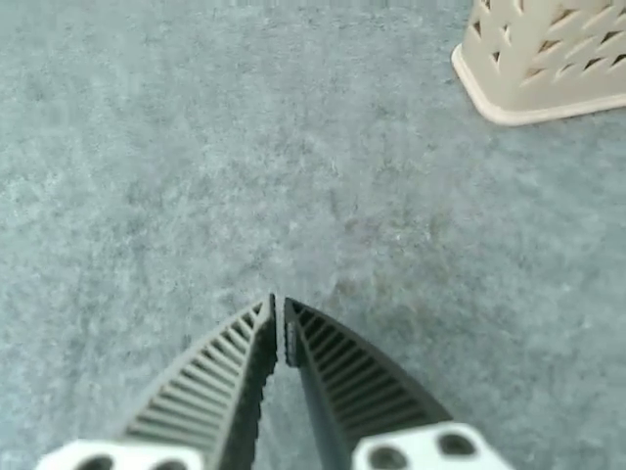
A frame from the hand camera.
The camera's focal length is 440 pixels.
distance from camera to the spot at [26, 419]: 17 cm.
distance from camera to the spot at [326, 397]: 9 cm.
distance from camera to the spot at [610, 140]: 24 cm.
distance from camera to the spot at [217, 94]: 26 cm.
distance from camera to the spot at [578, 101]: 24 cm.
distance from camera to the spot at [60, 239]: 21 cm.
